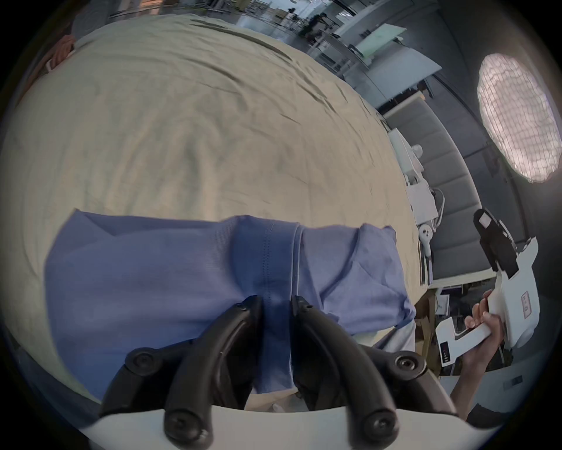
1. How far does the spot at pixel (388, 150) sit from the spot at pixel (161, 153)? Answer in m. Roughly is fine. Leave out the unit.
0.77
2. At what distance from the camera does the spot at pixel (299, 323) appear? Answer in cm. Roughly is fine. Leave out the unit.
7
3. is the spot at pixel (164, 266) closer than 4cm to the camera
No
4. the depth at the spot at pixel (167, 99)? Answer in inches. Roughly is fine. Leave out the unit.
5
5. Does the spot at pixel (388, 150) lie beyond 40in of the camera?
No
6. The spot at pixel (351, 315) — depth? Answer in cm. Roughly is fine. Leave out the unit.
17
